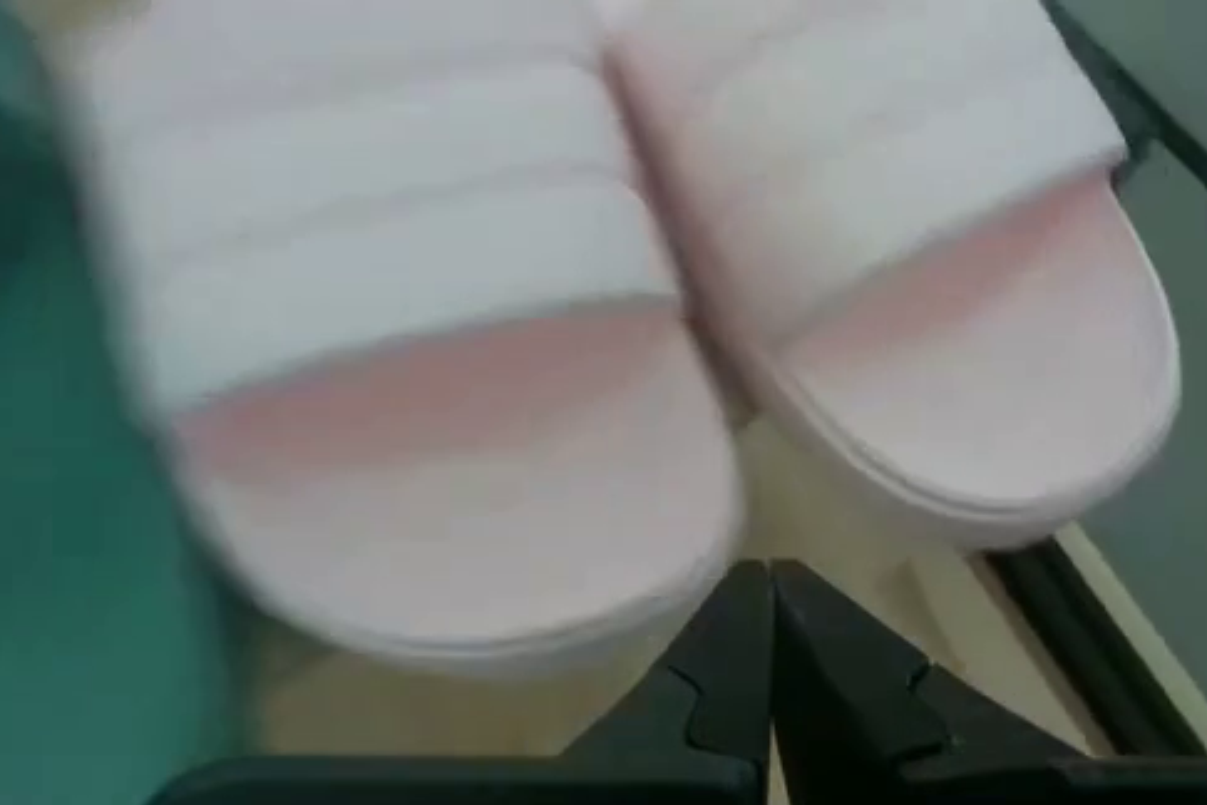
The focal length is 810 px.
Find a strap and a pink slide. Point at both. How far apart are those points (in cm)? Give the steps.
Strap: pixel (435, 269), depth ≈ 12.1 cm
Pink slide: pixel (430, 406), depth ≈ 13.2 cm
Difference across the image ≈ 2.0 cm
Depth difference = 13.2 - 12.1 = 1.1 cm
Total distance = √(difference across the image² + depth difference²) = √(2.0² + 1.1²) = 2.3 cm
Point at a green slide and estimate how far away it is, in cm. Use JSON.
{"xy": [60, 624], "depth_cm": 12.1}
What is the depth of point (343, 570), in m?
0.13
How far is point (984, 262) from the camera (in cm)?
15.6
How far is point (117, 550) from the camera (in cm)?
12.6
